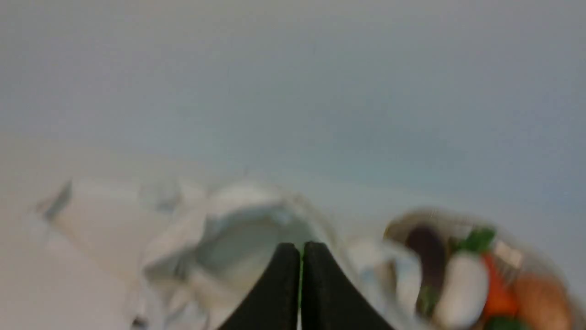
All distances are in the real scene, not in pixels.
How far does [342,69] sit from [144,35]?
24.5 cm

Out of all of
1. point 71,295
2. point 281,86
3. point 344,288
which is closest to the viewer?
point 344,288

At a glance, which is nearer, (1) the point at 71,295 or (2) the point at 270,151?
(1) the point at 71,295

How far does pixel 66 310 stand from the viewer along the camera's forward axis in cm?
37.9

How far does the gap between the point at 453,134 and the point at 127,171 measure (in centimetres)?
46.6

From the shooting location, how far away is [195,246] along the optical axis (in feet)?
1.13

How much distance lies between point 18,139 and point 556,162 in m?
0.79

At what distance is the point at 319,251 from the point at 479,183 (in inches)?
25.48

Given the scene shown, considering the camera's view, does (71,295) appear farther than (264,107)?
No

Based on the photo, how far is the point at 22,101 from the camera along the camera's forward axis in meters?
0.53

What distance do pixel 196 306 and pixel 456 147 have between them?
45.2 centimetres

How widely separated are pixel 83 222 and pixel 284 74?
0.972 ft

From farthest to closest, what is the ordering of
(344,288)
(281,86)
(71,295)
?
(281,86) > (71,295) > (344,288)

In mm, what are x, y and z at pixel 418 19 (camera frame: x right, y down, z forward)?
(149, -182, 502)

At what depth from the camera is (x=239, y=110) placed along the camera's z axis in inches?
22.13

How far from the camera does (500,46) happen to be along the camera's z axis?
52.9 centimetres

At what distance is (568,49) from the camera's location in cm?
53.7

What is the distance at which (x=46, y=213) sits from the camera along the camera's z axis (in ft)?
1.51

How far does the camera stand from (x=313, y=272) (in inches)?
3.79

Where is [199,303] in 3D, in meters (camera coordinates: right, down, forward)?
(-0.086, 0.120, 0.374)

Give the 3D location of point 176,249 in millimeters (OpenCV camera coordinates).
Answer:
(-97, 65, 340)

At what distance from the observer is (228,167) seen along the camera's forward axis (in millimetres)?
624

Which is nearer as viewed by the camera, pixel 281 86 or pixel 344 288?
pixel 344 288
